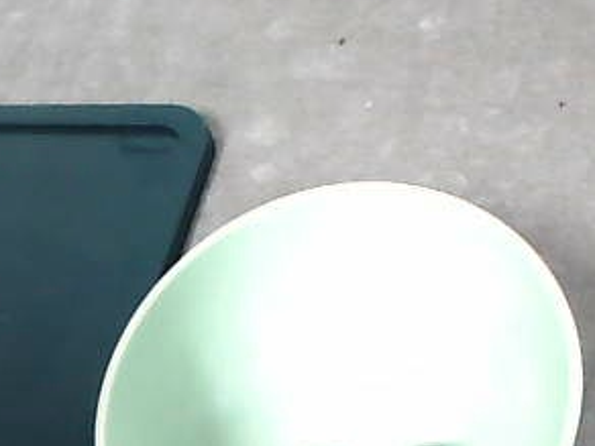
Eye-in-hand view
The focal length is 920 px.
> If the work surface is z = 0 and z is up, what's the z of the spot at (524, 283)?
1.8in
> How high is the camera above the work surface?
10.8in
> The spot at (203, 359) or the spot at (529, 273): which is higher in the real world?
The spot at (529, 273)
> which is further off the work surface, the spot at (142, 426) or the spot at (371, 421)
The spot at (142, 426)
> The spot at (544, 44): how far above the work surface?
0.0in
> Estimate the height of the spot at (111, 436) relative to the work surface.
2.0in
